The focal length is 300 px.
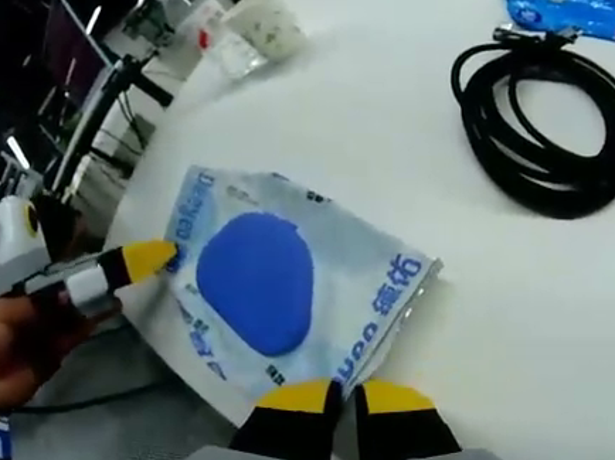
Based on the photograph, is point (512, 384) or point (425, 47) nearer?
point (512, 384)

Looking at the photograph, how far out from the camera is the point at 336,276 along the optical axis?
143 mm

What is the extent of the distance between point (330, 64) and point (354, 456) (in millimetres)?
293

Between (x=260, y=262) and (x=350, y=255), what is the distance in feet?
0.180

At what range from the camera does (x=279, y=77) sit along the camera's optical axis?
29.0 centimetres

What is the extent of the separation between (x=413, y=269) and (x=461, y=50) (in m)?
0.168

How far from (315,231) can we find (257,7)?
23.9cm

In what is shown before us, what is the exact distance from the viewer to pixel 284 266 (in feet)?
0.526

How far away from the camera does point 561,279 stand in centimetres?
9.2

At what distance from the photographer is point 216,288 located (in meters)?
0.185

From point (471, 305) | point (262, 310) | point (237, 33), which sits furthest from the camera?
point (237, 33)

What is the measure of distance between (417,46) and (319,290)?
0.652 feet

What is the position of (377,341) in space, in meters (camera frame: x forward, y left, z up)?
(0.114, -0.028, -0.045)

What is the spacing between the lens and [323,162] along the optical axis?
199 millimetres

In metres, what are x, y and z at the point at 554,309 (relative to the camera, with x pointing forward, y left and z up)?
(0.090, -0.101, -0.033)

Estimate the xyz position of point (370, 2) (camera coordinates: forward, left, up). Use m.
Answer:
(0.268, -0.064, 0.263)

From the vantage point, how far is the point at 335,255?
0.149 m

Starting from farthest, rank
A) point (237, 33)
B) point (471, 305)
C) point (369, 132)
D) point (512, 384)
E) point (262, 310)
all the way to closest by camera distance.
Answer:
point (237, 33) > point (369, 132) > point (262, 310) > point (471, 305) > point (512, 384)

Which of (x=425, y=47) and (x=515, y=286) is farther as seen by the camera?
(x=425, y=47)

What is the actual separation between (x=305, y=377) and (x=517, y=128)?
169 millimetres

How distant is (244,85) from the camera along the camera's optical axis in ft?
1.095

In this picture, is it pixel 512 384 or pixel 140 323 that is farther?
pixel 140 323

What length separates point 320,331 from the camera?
0.433 ft
